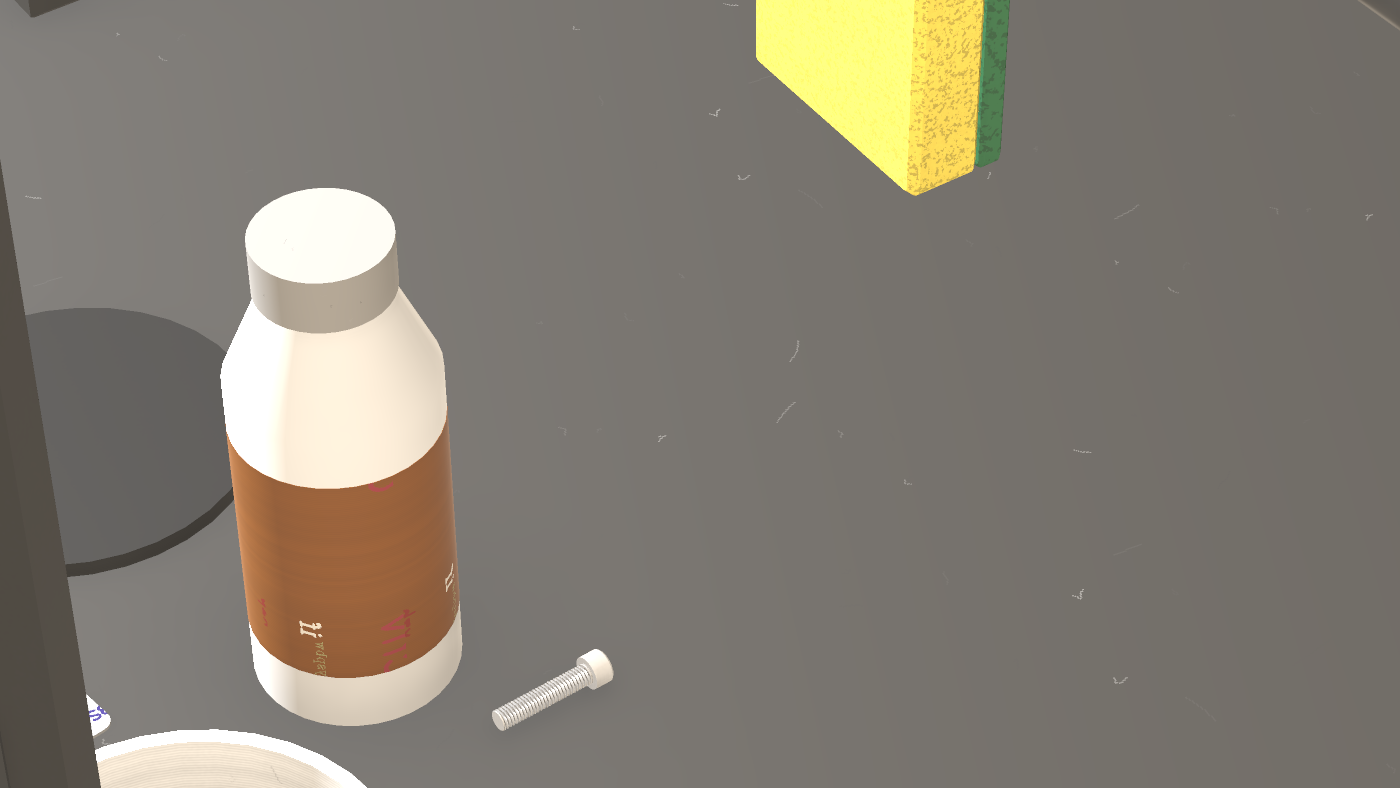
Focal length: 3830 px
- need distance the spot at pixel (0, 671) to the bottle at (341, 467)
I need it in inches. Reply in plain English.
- About 10.9 in, straight-line.
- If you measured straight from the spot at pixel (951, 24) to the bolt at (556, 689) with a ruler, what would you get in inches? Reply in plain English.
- Straight line: 6.5 in.
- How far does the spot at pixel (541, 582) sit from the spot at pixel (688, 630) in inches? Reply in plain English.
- Straight line: 1.4 in.
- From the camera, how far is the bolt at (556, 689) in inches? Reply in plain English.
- It's roughly 32.5 in from the lens.
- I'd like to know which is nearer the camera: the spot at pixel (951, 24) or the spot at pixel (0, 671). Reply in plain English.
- Closer: the spot at pixel (0, 671)
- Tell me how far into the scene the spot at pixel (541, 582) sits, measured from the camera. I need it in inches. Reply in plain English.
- 33.8 in or so.
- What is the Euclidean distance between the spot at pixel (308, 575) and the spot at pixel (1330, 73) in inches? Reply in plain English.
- They're about 13.4 in apart.
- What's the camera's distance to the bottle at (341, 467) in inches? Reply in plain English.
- About 30.5 in.
